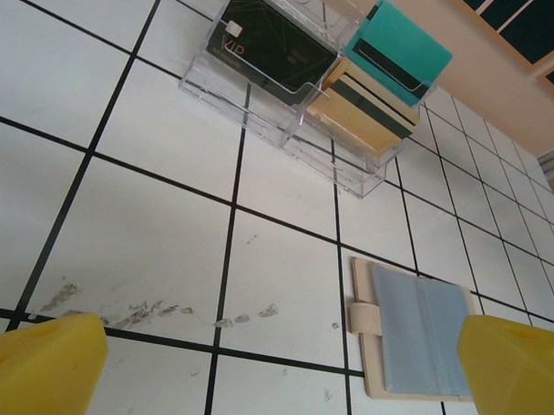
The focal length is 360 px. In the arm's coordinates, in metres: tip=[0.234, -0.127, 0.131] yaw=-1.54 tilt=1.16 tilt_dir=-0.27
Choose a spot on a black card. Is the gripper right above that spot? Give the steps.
Black card: at (271, 48)
Going straight down, the gripper lands at: (141, 385)
Error right in the picture ≈ 0.033 m
Error up in the picture ≈ 0.237 m
Picture right, in the arm's axes = (cos(yaw), sin(yaw)) = (cos(-1.54), sin(-1.54)) = (0.031, -1.000)
Picture up, in the arm's axes = (-sin(yaw), cos(yaw)) = (1.000, 0.031)
Move = error right * picture right + error up * picture up = 0.033 * (0.031, -1.000) + 0.237 * (1.000, 0.031) = (0.238, -0.026) m
Target = tip + move = (0.234, -0.127) + (0.238, -0.026) = (0.472, -0.153) m
Length of the move = sqrt(0.238^2 + (-0.026)^2) = 0.239 m
Lined up (within 0.02 m)? 0.239 >= 0.02, so no
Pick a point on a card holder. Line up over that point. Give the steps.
Card holder: at (420, 336)
Going straight down, the gripper lands at: (141, 385)
Error right in the picture ≈ 0.214 m
Error up in the picture ≈ 0.051 m
Picture right, in the arm's axes = (cos(yaw), sin(yaw)) = (cos(-1.54), sin(-1.54)) = (0.031, -1.000)
Picture up, in the arm's axes = (-sin(yaw), cos(yaw)) = (1.000, 0.031)
Move = error right * picture right + error up * picture up = 0.214 * (0.031, -1.000) + 0.051 * (1.000, 0.031) = (0.058, -0.212) m
Target = tip + move = (0.234, -0.127) + (0.058, -0.212) = (0.292, -0.339) m
Length of the move = sqrt(0.058^2 + (-0.212)^2) = 0.220 m
Lined up already (within 0.02 m)? 0.220 >= 0.02, so no
